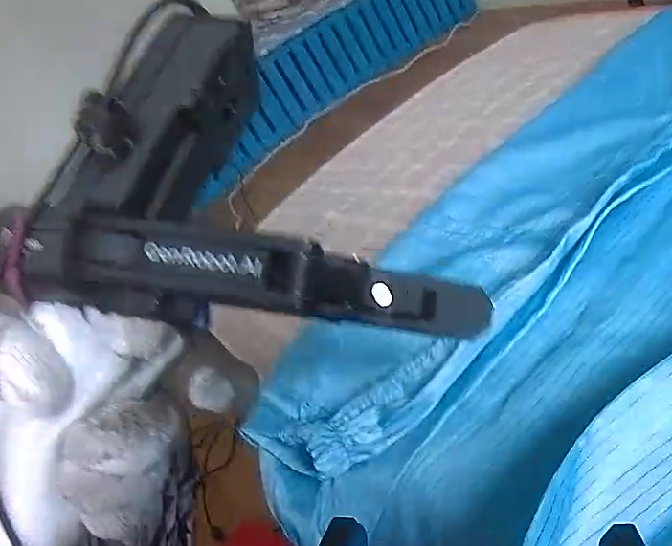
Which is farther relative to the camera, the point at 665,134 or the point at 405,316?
the point at 665,134

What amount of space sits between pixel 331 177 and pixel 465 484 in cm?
48.1

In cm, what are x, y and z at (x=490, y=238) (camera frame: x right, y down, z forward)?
(9.5, -2.2, 35.8)

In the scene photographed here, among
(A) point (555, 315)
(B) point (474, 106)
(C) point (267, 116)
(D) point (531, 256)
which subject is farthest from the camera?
(C) point (267, 116)

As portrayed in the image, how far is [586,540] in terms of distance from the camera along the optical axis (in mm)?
173

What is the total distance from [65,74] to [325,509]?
2.462 meters

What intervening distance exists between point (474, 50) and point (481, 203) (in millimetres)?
1546

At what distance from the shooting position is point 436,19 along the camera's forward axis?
2.027 meters

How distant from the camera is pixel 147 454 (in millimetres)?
193

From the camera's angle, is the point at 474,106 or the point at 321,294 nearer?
the point at 321,294

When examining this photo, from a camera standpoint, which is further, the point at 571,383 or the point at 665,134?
the point at 665,134

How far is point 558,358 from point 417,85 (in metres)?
1.599

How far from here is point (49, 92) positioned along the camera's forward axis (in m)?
2.199

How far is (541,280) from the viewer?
29.6 cm

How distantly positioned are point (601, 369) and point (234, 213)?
4.844 feet

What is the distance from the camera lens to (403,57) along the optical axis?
79.70 inches

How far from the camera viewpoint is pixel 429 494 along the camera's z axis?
236 mm

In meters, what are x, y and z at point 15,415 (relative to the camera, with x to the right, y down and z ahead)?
(-0.115, 0.043, 0.182)

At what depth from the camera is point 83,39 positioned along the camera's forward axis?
2201 millimetres

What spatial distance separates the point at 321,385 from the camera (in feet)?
1.036

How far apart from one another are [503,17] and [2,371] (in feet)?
6.896

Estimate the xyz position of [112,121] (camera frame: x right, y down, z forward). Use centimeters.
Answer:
(-7.4, -5.0, 17.9)

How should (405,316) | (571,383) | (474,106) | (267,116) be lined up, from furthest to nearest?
(267,116) > (474,106) > (571,383) > (405,316)
